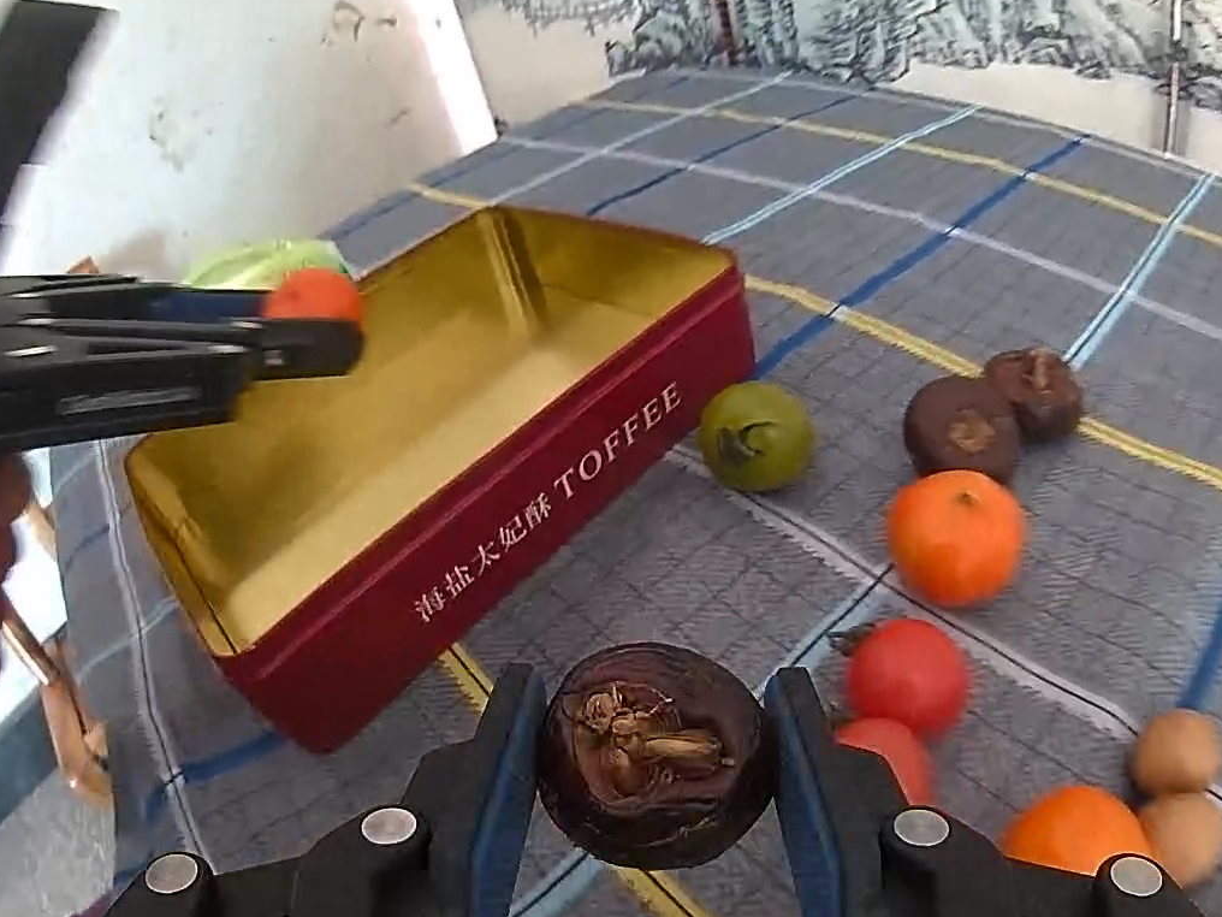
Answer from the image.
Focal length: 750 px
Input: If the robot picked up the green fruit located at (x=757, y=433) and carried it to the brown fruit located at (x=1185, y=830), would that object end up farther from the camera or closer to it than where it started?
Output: Closer.
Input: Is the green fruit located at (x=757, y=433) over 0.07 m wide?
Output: No.
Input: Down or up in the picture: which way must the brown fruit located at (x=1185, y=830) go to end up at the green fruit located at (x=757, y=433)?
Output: Up.
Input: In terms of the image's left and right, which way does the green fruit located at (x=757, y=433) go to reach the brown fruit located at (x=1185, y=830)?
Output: Right.
